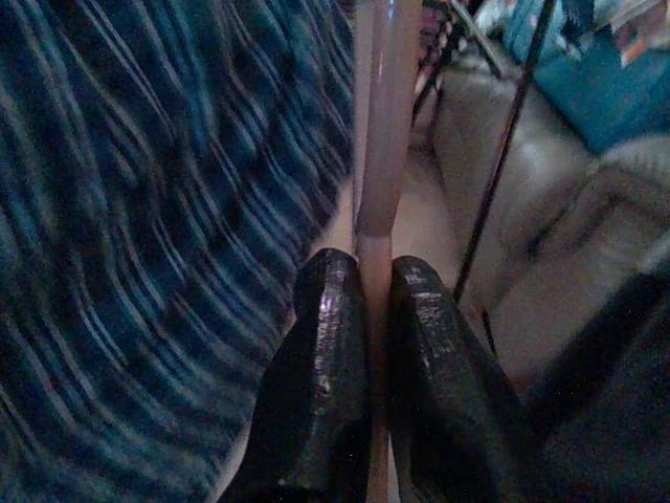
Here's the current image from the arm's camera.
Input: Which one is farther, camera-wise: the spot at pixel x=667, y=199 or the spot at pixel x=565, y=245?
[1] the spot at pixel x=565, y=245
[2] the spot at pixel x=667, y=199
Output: 1
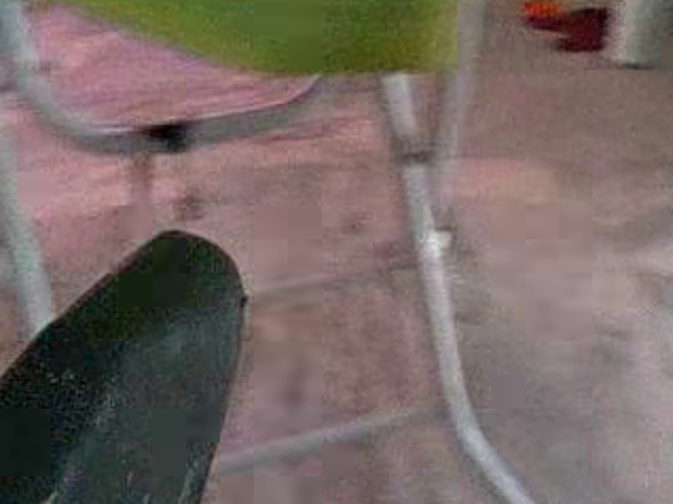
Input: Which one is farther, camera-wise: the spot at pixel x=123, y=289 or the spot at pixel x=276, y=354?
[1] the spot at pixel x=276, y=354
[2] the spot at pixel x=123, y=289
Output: 1
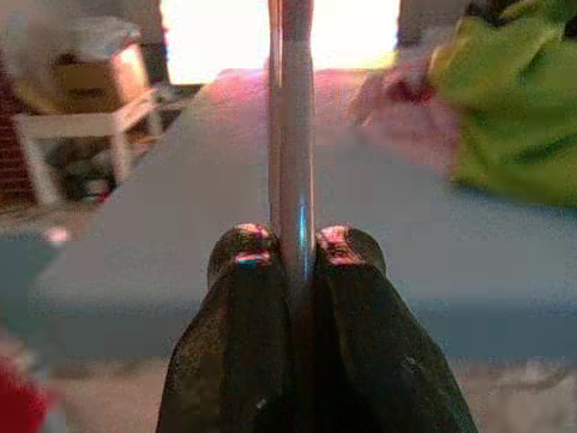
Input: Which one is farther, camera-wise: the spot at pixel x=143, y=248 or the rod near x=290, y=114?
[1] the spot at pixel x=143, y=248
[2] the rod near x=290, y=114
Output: 1
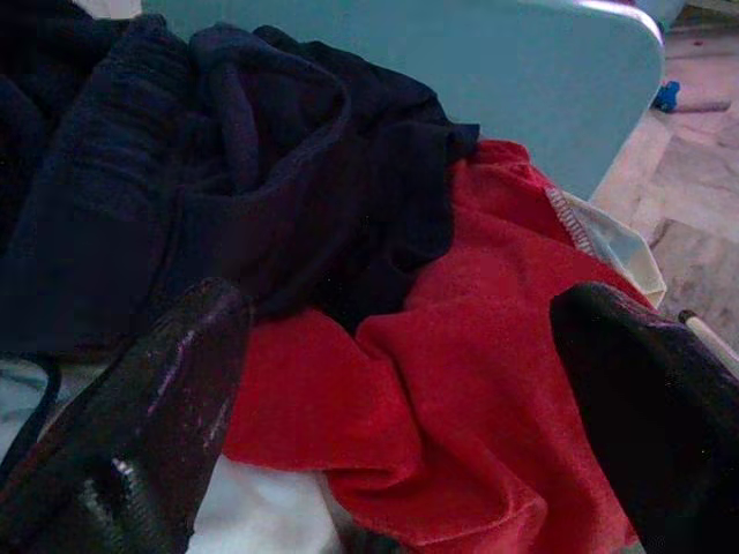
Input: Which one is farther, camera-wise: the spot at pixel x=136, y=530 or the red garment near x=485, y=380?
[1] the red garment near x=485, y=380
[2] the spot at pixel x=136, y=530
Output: 1
